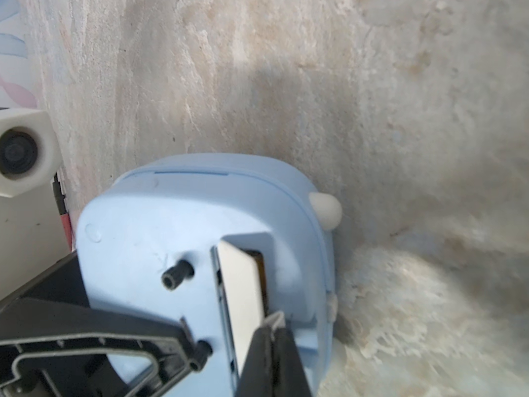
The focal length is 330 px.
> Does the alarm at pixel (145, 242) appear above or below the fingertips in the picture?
above
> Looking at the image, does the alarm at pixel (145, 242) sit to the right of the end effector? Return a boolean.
false
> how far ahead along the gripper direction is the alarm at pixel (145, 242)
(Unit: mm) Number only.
22
